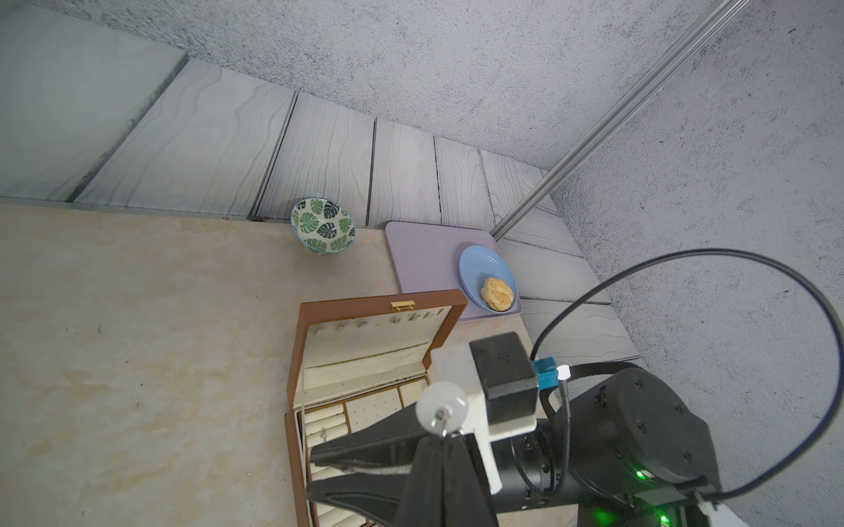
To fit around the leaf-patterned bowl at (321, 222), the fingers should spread 105 millimetres.
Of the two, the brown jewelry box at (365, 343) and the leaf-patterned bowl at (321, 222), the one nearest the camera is the brown jewelry box.
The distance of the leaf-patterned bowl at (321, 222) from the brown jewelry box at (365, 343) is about 314 millimetres.
